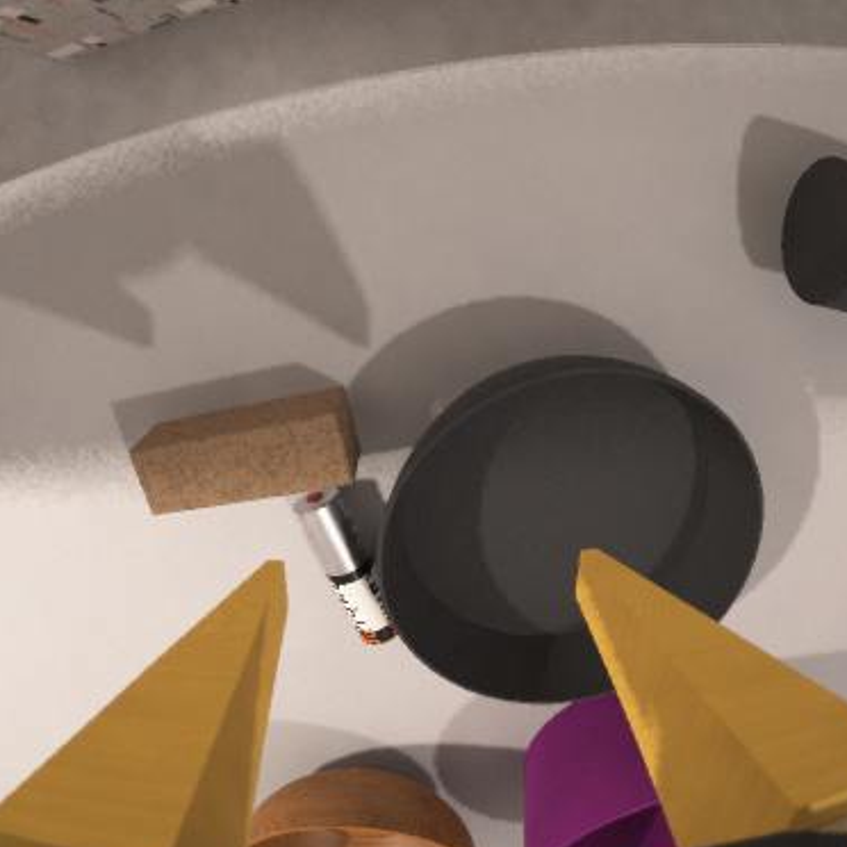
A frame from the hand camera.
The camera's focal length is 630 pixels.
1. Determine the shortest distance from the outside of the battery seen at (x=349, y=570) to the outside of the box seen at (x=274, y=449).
around 1.0 centimeters
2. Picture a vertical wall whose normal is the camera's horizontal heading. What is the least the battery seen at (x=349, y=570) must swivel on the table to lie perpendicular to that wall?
around 19°
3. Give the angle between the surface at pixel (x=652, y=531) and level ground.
around 0°
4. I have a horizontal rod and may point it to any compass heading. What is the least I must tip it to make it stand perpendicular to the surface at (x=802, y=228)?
around 0°
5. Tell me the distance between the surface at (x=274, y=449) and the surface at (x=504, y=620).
around 12.2 centimeters
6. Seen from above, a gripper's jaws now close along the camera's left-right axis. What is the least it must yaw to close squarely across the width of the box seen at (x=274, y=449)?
around 80°
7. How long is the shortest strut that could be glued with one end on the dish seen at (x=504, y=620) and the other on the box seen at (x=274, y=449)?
around 1.2 centimeters
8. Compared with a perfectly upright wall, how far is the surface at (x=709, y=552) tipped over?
around 13°
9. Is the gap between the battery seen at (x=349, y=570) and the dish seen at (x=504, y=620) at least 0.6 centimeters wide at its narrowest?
yes
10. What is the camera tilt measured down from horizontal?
around 68°
